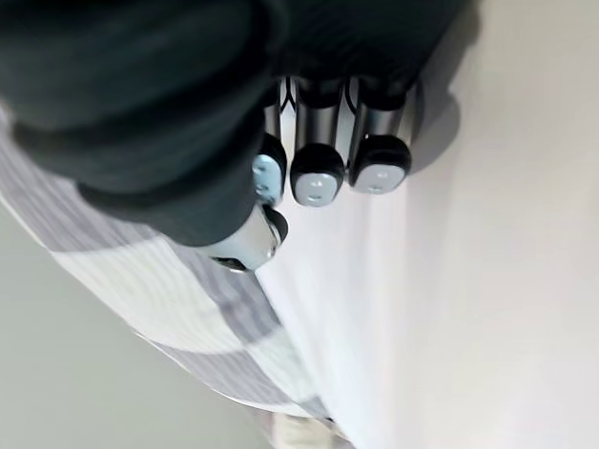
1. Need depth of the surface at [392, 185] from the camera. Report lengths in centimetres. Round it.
10 cm
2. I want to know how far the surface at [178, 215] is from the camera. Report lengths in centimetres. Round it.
7 cm
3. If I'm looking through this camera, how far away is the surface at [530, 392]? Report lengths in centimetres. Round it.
19 cm
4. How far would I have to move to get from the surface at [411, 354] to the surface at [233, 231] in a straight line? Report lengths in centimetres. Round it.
18 cm
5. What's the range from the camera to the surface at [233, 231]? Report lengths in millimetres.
92 mm
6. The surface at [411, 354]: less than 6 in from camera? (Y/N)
N
